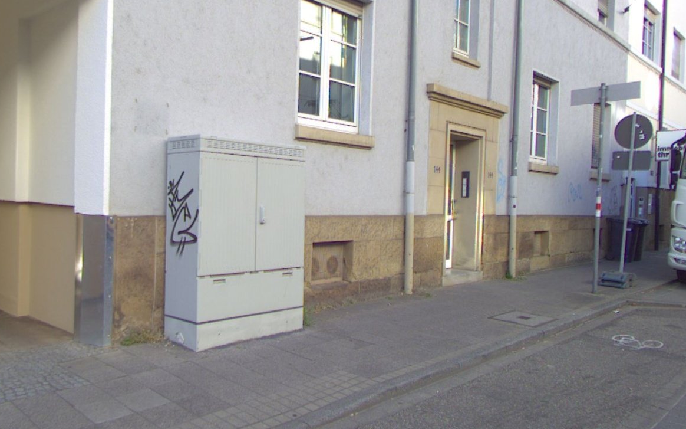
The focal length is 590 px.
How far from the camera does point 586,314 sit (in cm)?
803

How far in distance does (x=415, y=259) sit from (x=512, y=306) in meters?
1.39

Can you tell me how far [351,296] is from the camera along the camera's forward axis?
7601mm

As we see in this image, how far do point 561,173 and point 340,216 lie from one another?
7.64 metres

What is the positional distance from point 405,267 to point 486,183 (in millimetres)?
2790

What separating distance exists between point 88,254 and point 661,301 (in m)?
8.56

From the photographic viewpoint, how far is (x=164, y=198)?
5.33m

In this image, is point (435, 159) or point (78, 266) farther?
point (435, 159)

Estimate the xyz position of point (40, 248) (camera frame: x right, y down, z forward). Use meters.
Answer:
(-3.18, 0.36, 5.78)

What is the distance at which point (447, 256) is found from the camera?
1067 centimetres

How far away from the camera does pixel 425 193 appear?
29.6ft

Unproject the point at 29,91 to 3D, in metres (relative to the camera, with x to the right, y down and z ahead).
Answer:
(-3.32, -1.26, 5.77)

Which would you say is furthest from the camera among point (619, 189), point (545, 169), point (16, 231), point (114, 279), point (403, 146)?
point (619, 189)

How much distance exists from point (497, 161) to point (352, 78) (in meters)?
4.08

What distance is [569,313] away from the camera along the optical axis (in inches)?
315

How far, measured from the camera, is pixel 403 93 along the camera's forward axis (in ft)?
27.7

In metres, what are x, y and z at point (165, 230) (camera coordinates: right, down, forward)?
(-1.65, 0.15, 5.28)

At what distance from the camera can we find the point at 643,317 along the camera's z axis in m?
8.31

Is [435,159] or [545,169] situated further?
[545,169]

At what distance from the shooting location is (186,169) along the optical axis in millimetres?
5119

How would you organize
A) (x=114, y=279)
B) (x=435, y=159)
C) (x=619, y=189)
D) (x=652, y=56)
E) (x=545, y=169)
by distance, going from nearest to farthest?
(x=114, y=279), (x=435, y=159), (x=545, y=169), (x=619, y=189), (x=652, y=56)

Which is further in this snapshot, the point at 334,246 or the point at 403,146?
the point at 403,146

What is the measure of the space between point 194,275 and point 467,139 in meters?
6.75
